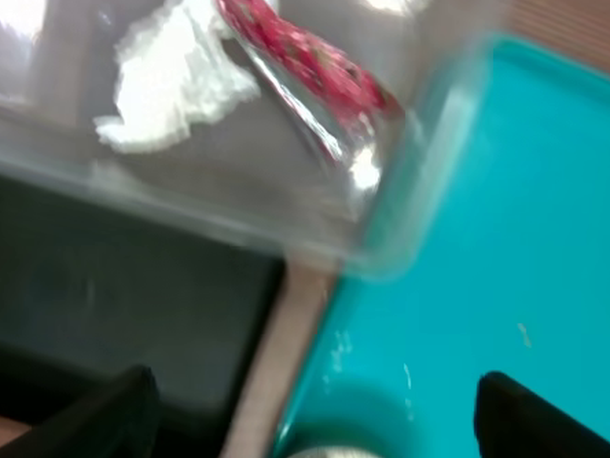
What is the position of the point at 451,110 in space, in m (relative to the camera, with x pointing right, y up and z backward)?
(0.101, 0.081, -0.304)

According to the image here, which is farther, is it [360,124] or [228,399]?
[228,399]

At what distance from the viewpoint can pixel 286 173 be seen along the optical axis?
0.315 meters

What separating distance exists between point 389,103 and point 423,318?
6.21 inches

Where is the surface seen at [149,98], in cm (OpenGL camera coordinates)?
(-10.6, 8.9, -30.8)

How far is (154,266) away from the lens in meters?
0.328

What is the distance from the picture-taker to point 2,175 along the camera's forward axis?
1.046 feet

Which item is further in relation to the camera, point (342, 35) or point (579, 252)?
point (579, 252)

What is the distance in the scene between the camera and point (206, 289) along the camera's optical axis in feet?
1.084

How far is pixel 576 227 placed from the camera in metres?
0.316

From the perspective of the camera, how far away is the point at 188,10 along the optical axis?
0.297 m

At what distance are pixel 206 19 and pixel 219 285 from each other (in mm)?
183

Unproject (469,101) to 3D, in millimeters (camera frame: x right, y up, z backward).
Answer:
(113, 88, -303)

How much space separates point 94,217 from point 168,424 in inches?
6.62

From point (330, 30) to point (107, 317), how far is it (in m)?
0.260

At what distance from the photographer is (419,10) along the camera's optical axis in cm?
29.0

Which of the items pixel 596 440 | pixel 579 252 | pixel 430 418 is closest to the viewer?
pixel 596 440

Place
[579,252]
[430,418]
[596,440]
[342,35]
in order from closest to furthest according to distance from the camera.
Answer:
[596,440], [342,35], [579,252], [430,418]

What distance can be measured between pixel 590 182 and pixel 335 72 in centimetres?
19.7

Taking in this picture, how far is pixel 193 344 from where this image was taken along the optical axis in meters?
0.339

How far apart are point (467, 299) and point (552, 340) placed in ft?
0.247

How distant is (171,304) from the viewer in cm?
33.3

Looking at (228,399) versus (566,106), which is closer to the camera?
(566,106)
